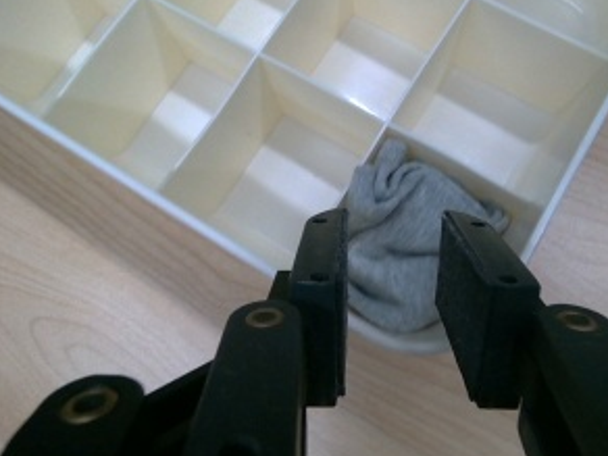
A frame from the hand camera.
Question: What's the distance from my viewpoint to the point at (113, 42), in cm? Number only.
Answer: 19.3

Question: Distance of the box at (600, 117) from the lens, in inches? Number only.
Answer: 4.8

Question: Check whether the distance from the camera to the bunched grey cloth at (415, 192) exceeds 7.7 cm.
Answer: Yes.

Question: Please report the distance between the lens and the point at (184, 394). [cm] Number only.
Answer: 6.8

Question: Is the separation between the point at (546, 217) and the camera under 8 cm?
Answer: No.

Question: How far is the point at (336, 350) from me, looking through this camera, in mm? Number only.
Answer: 78

